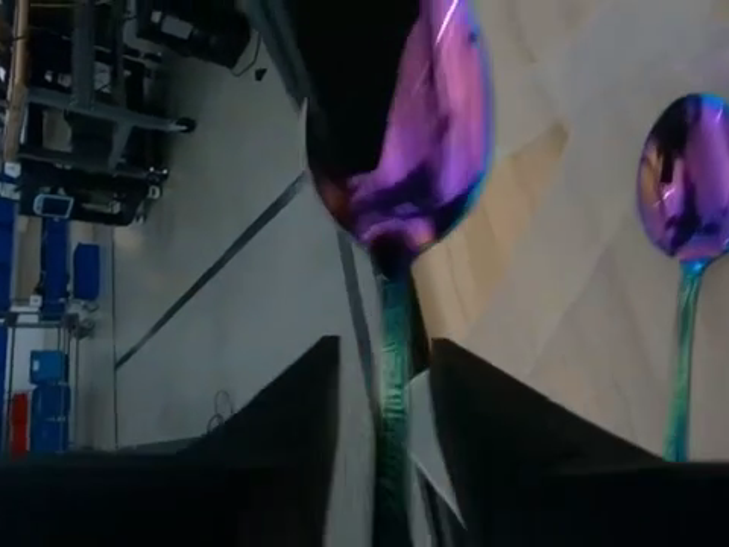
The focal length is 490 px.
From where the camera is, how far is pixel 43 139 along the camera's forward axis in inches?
129.34

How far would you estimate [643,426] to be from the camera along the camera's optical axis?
227mm

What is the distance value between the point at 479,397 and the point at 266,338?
7.362ft

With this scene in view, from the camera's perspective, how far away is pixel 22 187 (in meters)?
3.393

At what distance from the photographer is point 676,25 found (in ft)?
0.747

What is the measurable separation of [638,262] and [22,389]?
4.920 metres

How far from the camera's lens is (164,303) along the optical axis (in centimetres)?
341.9

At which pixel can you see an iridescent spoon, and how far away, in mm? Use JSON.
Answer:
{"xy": [410, 137], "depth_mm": 110}

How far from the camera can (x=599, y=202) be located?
0.250 metres

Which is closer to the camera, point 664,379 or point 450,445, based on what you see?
point 450,445

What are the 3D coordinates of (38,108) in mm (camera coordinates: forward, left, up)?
(3162, 2155, 1090)

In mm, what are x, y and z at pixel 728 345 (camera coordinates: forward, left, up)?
(204, -149, -30)

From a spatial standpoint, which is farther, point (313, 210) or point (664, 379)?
point (313, 210)

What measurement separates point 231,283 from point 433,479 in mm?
2488

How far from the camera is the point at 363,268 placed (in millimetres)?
1742

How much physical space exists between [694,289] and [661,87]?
0.095 metres

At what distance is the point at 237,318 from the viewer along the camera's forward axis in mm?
2503

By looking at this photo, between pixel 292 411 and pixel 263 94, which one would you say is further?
pixel 263 94
